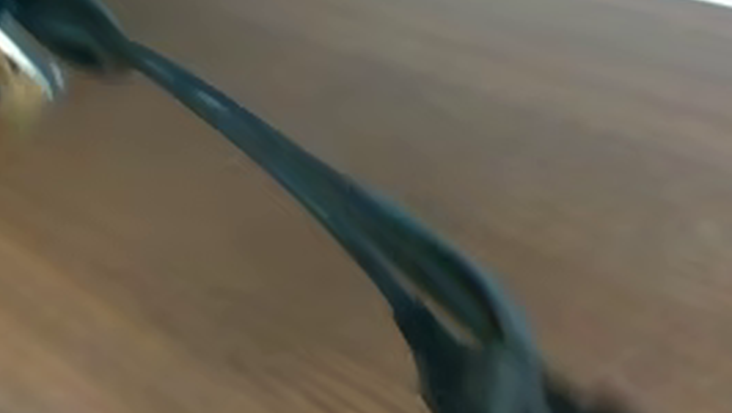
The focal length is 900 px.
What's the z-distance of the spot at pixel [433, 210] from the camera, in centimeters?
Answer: 60 cm
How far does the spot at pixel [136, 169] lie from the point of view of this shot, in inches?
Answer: 26 in
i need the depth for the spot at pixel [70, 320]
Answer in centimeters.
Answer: 57 cm
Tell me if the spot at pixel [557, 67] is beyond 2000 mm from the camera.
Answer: nope
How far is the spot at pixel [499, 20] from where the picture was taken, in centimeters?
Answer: 71 cm
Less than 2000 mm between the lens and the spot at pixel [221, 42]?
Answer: yep
